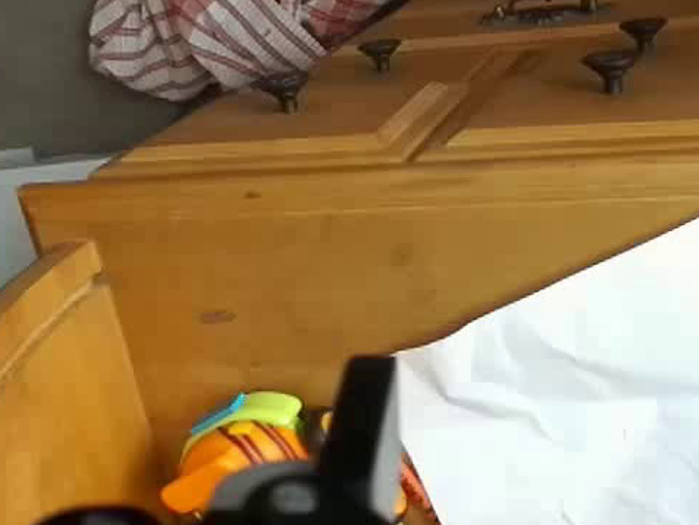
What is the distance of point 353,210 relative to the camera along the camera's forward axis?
498mm

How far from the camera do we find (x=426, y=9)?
0.990 m

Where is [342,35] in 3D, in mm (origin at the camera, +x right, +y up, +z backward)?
(-6, 256, -1218)

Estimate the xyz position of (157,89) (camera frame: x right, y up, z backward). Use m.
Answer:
(-0.230, 0.211, -1.347)

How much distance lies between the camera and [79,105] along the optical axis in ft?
4.728

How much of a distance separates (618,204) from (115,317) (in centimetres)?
26.9

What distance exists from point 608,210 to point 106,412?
275mm

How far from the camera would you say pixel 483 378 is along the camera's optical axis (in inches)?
19.78

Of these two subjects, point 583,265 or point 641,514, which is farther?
point 641,514

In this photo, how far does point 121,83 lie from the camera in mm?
1408

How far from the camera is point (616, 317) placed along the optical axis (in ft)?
1.521

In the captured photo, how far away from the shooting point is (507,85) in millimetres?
607

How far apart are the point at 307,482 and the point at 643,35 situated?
22.87 inches

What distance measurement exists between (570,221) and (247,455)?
0.189m

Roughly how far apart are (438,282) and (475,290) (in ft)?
0.061

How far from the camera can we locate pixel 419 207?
48.6 centimetres

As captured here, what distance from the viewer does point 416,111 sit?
578 millimetres

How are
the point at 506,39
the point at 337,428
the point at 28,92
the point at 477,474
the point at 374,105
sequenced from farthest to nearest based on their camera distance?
the point at 28,92
the point at 506,39
the point at 374,105
the point at 477,474
the point at 337,428

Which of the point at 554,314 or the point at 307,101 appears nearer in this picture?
the point at 554,314

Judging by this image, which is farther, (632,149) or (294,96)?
(294,96)

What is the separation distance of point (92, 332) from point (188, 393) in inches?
2.36

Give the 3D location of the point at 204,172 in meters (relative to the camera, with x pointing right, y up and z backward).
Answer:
(-0.070, 0.044, -0.541)

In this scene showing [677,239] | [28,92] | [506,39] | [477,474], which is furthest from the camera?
[28,92]
